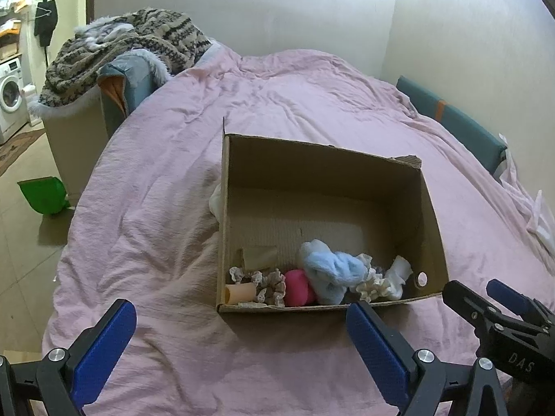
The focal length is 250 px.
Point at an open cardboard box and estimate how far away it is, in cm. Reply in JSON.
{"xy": [326, 211], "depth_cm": 36.1}
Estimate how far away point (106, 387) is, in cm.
19.6
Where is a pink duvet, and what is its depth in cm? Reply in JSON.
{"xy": [171, 243], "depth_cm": 34.1}
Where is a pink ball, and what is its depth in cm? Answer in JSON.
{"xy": [298, 288], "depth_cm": 27.1}
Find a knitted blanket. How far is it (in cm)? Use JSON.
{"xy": [166, 33], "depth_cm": 65.9}
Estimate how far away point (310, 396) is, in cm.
21.5
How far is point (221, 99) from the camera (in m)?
0.712
